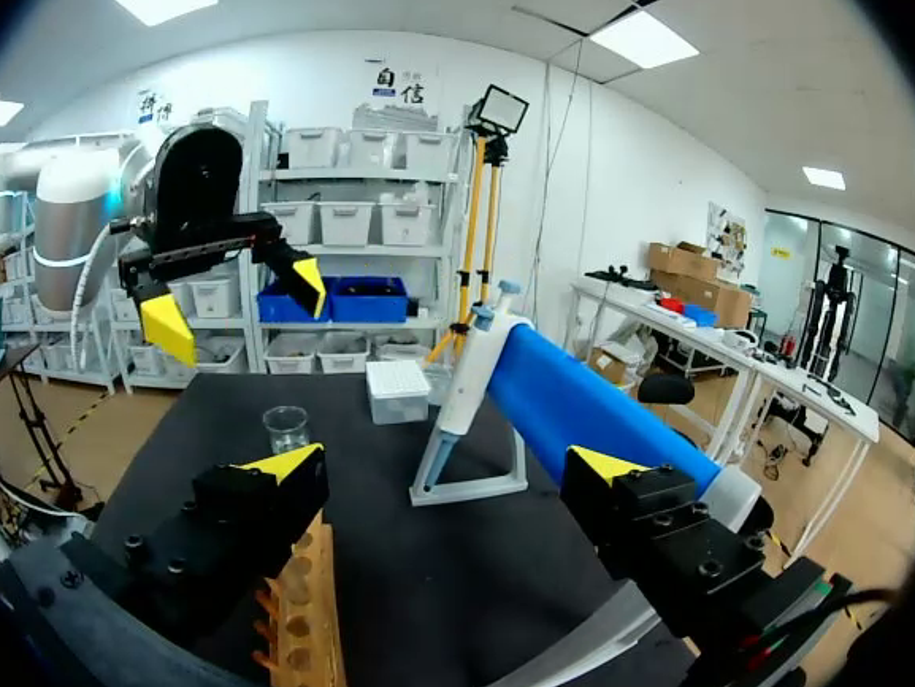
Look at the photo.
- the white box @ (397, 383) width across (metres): 0.102
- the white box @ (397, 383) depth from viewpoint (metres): 0.594
